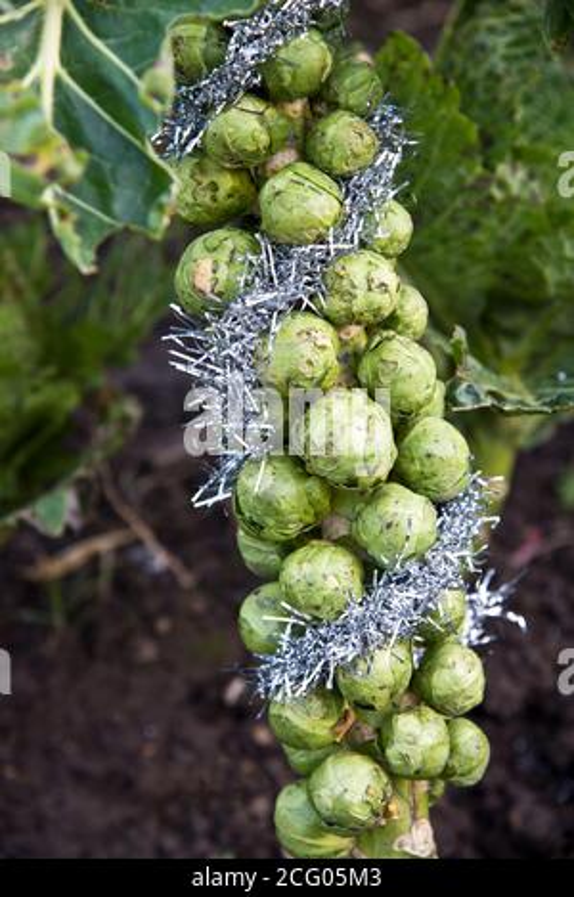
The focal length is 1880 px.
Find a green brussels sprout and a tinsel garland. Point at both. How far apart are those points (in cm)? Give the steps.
Green brussels sprout: at (349, 440), depth ≈ 65.7 cm
Tinsel garland: at (268, 306), depth ≈ 68.0 cm
Gap across the image ≈ 5.6 cm
Depth gap = 68.0 - 65.7 = 2.3 cm
Distance = √(gap across the image² + depth gap²) = √(5.6² + 2.3²) = 6.1 cm
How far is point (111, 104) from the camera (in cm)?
69.0
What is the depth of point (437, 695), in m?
0.705
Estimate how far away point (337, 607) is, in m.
0.678
